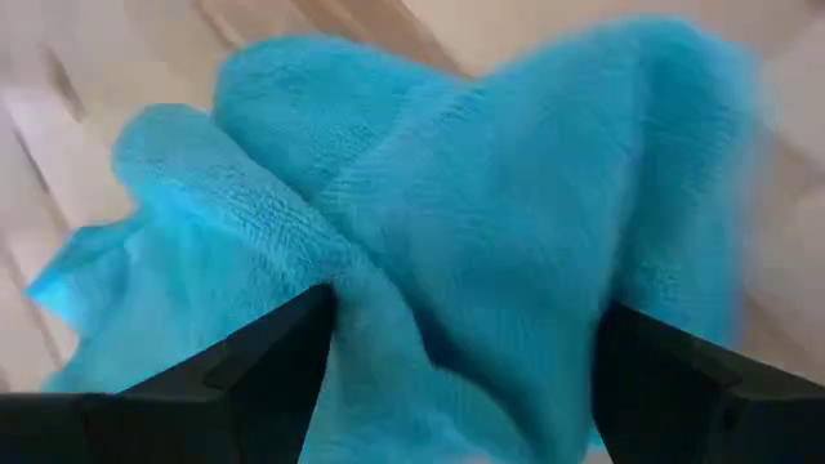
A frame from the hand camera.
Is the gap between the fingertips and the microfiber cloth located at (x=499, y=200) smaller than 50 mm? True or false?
True.
